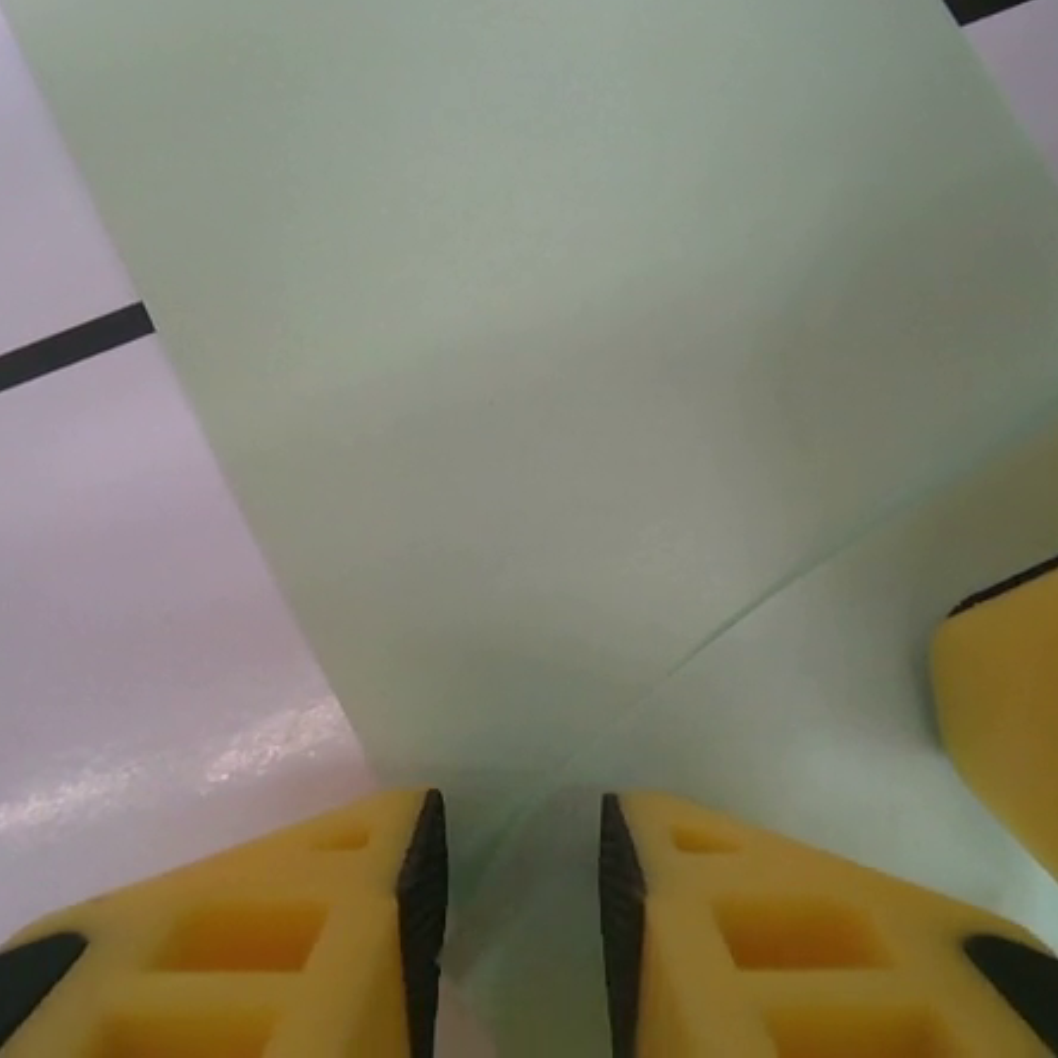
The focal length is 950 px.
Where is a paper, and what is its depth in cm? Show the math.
Position in the image: (623, 289)
Edge pixels: (259, 542), (1043, 170)
Span in pixels = sqrt((1043 - 259)^2 + (542 - 170)^2) = 868 px
Physical span ≈ 9.6 cm
Depth = focal length * physical span / span in pixels = 950 * 9.6 / 868 = 10.5 cm
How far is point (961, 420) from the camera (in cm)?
10.1
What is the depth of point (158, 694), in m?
0.100
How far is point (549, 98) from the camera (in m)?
0.106
